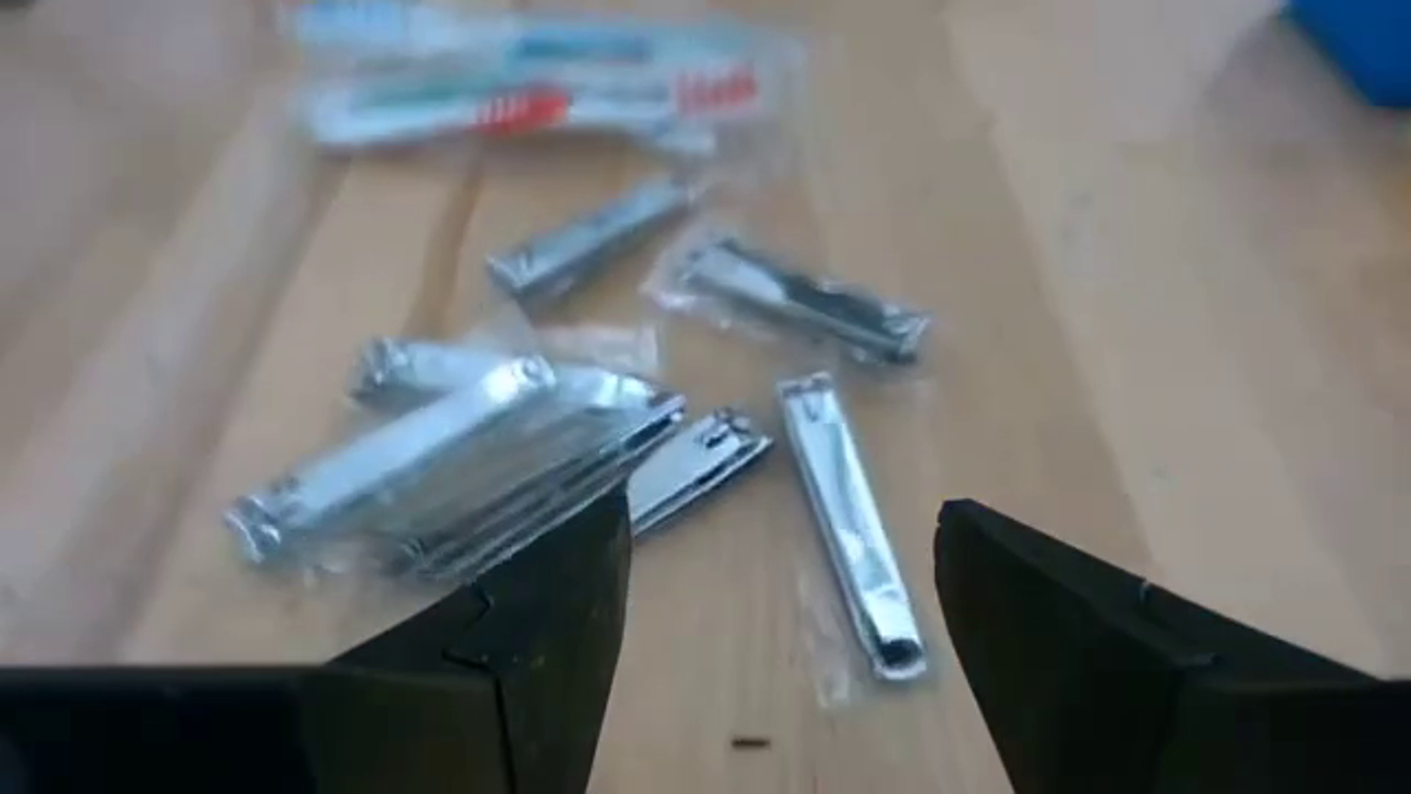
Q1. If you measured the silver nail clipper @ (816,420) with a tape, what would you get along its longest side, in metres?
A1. Approx. 0.078 m

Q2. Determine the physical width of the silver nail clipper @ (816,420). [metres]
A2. Approx. 0.014 m

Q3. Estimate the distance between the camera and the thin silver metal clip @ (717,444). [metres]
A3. Approx. 0.178 m

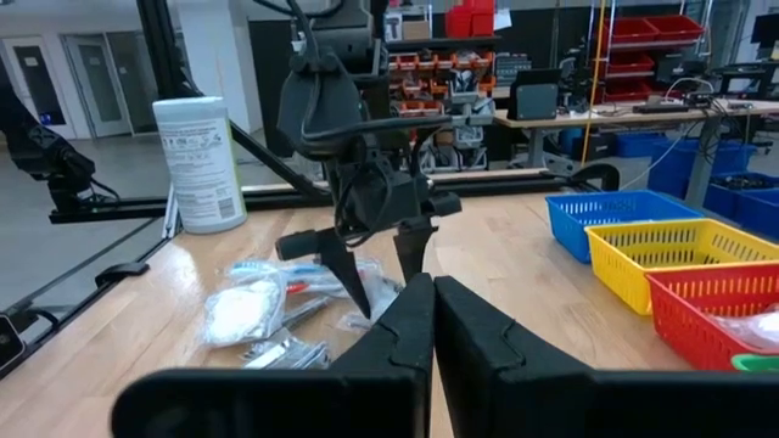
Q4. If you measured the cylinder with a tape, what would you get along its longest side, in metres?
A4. Approx. 0.207 m

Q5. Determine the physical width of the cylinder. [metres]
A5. Approx. 0.095 m

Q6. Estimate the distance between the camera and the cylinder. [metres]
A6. Approx. 0.582 m

